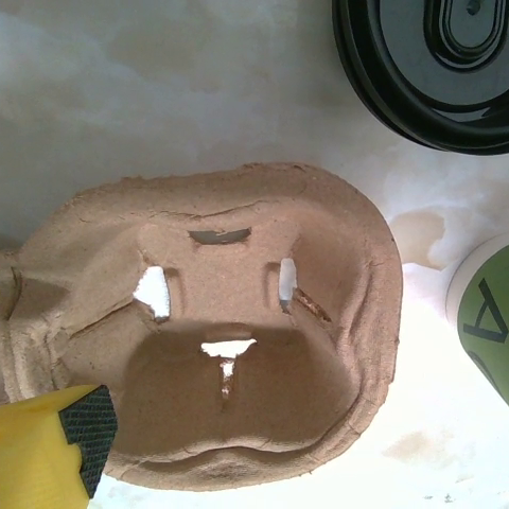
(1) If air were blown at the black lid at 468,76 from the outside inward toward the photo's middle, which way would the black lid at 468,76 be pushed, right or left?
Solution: left
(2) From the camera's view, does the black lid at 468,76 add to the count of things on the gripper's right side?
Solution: yes
